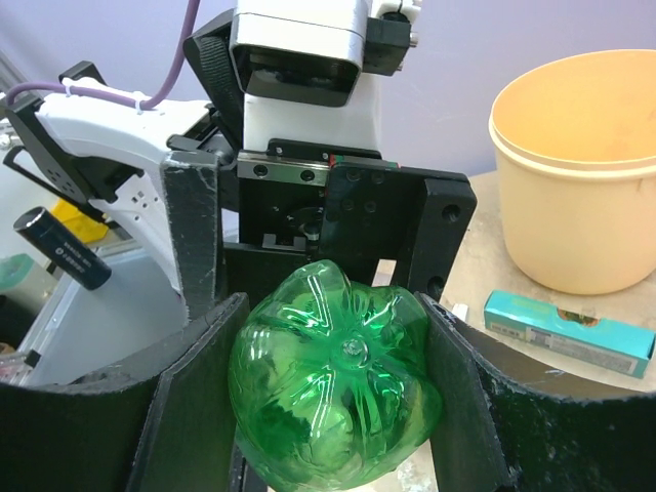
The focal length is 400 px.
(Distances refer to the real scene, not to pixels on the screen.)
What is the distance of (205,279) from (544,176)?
0.394 meters

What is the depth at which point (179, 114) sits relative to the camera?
32.3 centimetres

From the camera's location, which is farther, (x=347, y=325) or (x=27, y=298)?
(x=27, y=298)

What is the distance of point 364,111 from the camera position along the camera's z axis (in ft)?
0.558

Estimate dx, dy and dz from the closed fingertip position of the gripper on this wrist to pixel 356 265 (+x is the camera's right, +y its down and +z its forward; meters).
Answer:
(0.011, -0.011, 0.053)

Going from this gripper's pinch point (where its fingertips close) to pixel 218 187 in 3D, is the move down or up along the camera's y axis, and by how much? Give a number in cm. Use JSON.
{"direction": "up", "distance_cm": 4.3}

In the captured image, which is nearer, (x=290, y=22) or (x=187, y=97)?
(x=290, y=22)

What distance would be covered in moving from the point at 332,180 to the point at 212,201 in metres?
0.050

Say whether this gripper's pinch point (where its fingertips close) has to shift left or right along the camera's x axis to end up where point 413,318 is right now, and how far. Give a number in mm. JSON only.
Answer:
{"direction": "right", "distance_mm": 23}

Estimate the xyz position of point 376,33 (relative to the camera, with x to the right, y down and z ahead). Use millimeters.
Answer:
(14, -74, 136)

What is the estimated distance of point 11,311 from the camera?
1035mm

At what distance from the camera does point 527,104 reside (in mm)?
550

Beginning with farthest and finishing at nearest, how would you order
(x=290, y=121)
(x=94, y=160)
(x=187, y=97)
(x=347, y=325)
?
(x=187, y=97)
(x=94, y=160)
(x=290, y=121)
(x=347, y=325)

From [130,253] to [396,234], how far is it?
0.952 metres

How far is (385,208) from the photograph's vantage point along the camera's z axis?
0.591 ft

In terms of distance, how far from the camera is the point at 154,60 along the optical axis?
65.3 centimetres

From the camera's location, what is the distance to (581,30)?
64.1 cm

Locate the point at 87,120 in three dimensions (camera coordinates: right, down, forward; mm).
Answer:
(-217, -115, 348)

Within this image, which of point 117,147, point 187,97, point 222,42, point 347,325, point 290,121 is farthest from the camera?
point 187,97

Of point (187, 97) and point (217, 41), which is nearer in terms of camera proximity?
point (217, 41)

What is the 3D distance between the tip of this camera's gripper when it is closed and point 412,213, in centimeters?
5.8

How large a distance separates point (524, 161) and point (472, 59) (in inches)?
12.77

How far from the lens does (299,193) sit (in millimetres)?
187

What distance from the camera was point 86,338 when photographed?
82.8 centimetres

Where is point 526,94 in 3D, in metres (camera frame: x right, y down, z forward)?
(0.259, -0.214, 0.544)

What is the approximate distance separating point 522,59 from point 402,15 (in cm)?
64.3

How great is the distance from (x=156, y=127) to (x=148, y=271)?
68.0cm
